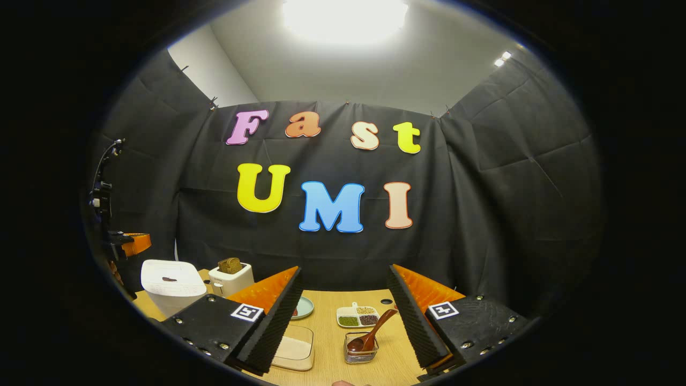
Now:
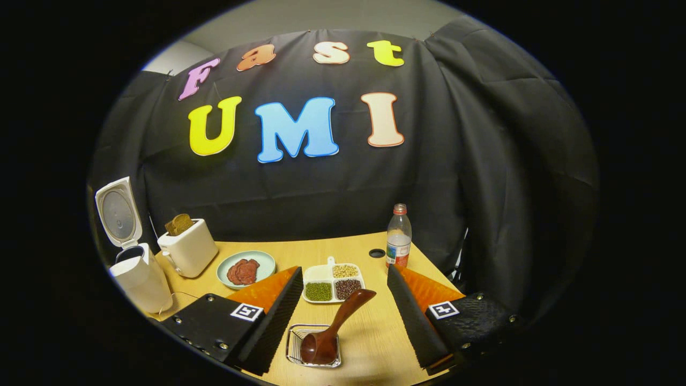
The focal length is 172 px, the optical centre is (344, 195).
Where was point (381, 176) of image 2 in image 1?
[392, 249]
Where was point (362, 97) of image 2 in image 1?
[385, 186]
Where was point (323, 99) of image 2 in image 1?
[356, 185]
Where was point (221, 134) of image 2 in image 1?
[269, 197]
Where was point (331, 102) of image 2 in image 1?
[361, 189]
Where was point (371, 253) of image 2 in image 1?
[382, 301]
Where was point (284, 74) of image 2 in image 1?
[327, 153]
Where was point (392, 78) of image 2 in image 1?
[409, 165]
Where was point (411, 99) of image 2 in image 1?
[422, 186]
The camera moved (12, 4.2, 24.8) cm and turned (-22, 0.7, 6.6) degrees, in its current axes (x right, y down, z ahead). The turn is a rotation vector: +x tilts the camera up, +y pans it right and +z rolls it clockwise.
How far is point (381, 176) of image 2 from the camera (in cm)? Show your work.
Match in image 1: (392, 249)
Lens distortion: too large to triangulate
Depth by eye ≈ 72.2 cm
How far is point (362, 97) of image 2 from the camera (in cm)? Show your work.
Match in image 1: (385, 186)
Lens distortion: too large to triangulate
Depth by eye ≈ 64.8 cm
